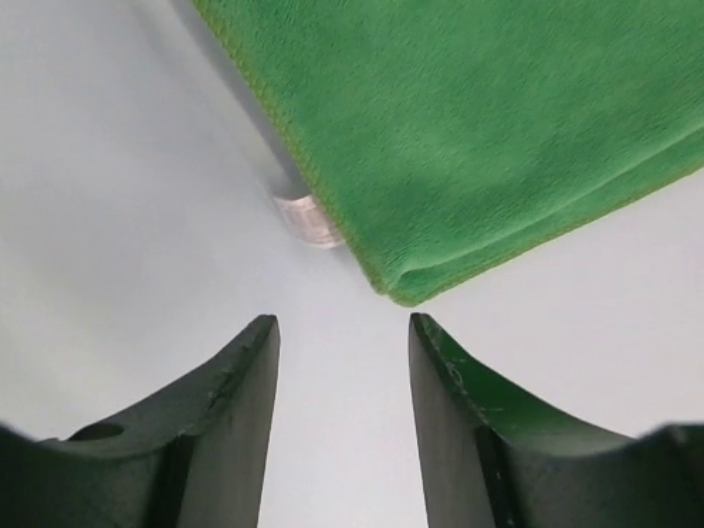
**distance from camera to the spot at pixel (12, 413)?
a) 54.8cm
b) 25.2cm
c) 119.3cm
d) 11.6cm**
b

**Between the spot at pixel (469, 501) and the spot at pixel (22, 393), how much farther out is the latter?
a) 7.8cm
b) 16.5cm**
b

**The spot at pixel (171, 266) — depth?
a) 13.8cm
b) 22.7cm**
b

**Find the distance between the spot at pixel (608, 101) and the camera.
a) 20.2cm
b) 40.3cm
c) 80.2cm**
a

**Please compute the straight-line distance between the spot at pixel (171, 266) and the spot at pixel (469, 501).
a) 17.5cm
b) 35.5cm
c) 8.6cm**
a

**How distant is the spot at pixel (12, 413) from the spot at pixel (156, 3)?
a) 19.2cm
b) 12.2cm
c) 7.8cm**
a

